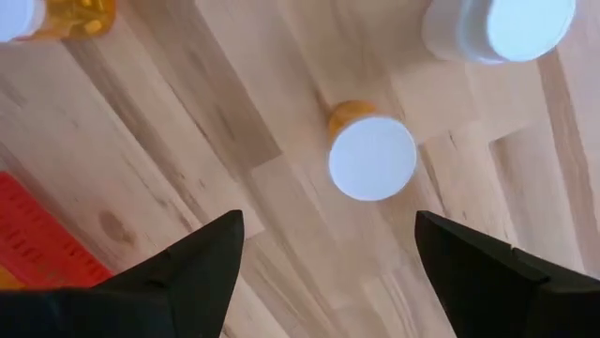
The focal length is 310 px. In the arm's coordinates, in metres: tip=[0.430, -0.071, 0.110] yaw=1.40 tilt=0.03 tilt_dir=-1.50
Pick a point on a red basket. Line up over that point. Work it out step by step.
Red basket: at (47, 259)
Going straight down, the gripper lands at: (327, 171)
Error right in the picture ≈ -0.196 m
Error up in the picture ≈ -0.081 m
Picture right, in the arm's axes = (cos(yaw), sin(yaw)) = (cos(1.40), sin(1.40)) = (0.170, 0.985)
Picture up, in the arm's axes = (-sin(yaw), cos(yaw)) = (-0.985, 0.170)
Move = error right × picture right + error up × picture up = -0.196 × (0.170, 0.985) + (-0.081) × (-0.985, 0.170) = (0.046, -0.207) m
Target = tip + move = (0.430, -0.071) + (0.046, -0.207) = (0.476, -0.278) m
Distance to move = √(0.046² + (-0.207)²) = 0.212 m
Lined up already (within 0.02 m)? 0.212 ≥ 0.02, so no
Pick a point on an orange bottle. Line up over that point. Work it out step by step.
Orange bottle: at (34, 19)
Going straight down, the gripper lands at: (327, 171)
Error right in the picture ≈ -0.128 m
Error up in the picture ≈ 0.070 m
Picture right, in the arm's axes = (cos(yaw), sin(yaw)) = (cos(1.40), sin(1.40)) = (0.170, 0.985)
Picture up, in the arm's axes = (-sin(yaw), cos(yaw)) = (-0.985, 0.170)
Move = error right × picture right + error up × picture up = -0.128 × (0.170, 0.985) + 0.070 × (-0.985, 0.170) = (-0.091, -0.114) m
Target = tip + move = (0.430, -0.071) + (-0.091, -0.114) = (0.339, -0.185) m
Distance to move = √((-0.091)² + (-0.114)²) = 0.146 m
Lined up already (within 0.02 m)? 0.146 ≥ 0.02, so no
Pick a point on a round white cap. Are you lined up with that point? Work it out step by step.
Round white cap: at (528, 23)
Going straight down, the gripper lands at: (327, 171)
Error right in the picture ≈ 0.081 m
Error up in the picture ≈ 0.070 m
Picture right, in the arm's axes = (cos(yaw), sin(yaw)) = (cos(1.40), sin(1.40)) = (0.170, 0.985)
Picture up, in the arm's axes = (-sin(yaw), cos(yaw)) = (-0.985, 0.170)
Move = error right × picture right + error up × picture up = 0.081 × (0.170, 0.985) + 0.070 × (-0.985, 0.170) = (-0.055, 0.092) m
Target = tip + move = (0.430, -0.071) + (-0.055, 0.092) = (0.375, 0.021) m
Distance to move = √((-0.055)² + 0.092²) = 0.107 m
Lined up (within 0.02 m)? 0.107 ≥ 0.02, so no
